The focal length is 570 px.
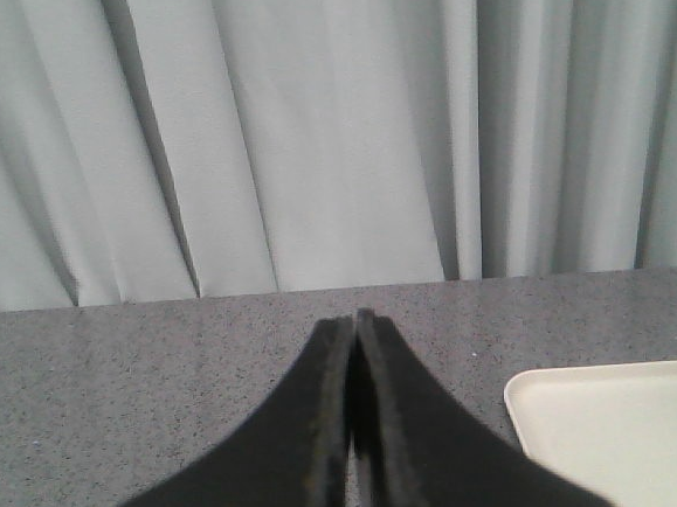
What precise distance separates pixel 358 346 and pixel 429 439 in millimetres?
38

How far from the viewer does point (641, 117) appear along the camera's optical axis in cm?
57.9

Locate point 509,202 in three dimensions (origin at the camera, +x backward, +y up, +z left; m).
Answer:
(-0.638, 0.057, -0.192)

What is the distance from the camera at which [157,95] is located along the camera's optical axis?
544 mm

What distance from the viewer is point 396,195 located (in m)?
0.606

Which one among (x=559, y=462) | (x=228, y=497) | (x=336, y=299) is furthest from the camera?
(x=336, y=299)

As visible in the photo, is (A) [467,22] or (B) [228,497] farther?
(A) [467,22]

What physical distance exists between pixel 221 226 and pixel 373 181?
0.556 feet

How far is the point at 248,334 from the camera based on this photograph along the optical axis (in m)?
0.585

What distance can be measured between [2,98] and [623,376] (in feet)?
2.071

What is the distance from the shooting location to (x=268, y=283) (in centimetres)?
65.8

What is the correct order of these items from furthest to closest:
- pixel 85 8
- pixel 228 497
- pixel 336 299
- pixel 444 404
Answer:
pixel 336 299, pixel 85 8, pixel 444 404, pixel 228 497

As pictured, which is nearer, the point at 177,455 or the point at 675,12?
the point at 177,455

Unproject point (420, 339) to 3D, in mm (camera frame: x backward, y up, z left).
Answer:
(-554, -82, -79)

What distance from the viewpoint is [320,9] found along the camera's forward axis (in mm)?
530

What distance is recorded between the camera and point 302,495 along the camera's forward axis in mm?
62

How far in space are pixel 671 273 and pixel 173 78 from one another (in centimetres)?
55.8

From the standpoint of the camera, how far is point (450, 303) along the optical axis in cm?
60.9

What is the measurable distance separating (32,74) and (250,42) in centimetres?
21.4

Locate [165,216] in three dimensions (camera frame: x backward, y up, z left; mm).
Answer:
(-618, 40, 185)

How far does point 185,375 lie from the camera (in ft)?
1.751

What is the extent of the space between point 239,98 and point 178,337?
25.1cm

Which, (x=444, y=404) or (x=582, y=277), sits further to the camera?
(x=582, y=277)
